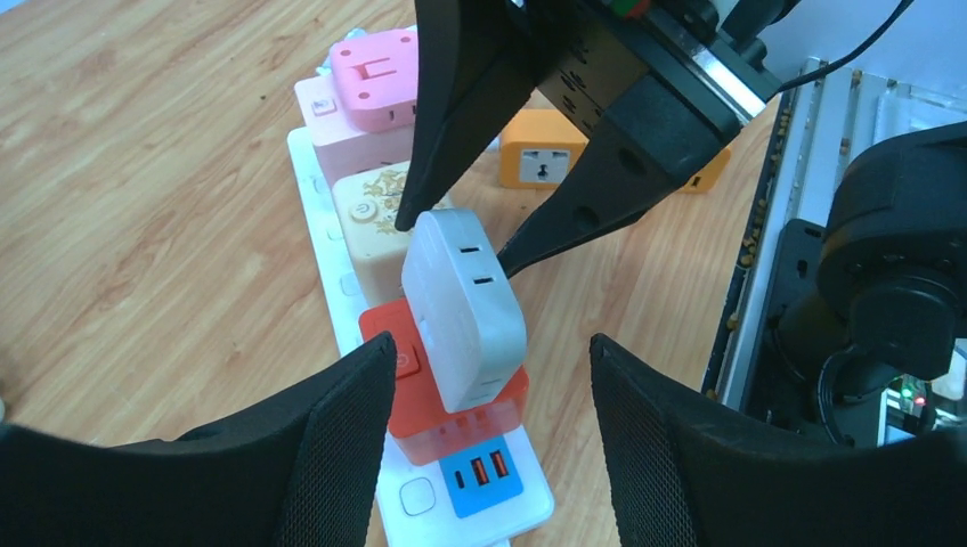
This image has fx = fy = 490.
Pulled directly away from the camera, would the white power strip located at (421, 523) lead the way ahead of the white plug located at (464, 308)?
Yes.
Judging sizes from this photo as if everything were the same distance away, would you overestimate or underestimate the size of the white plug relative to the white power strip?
Overestimate.
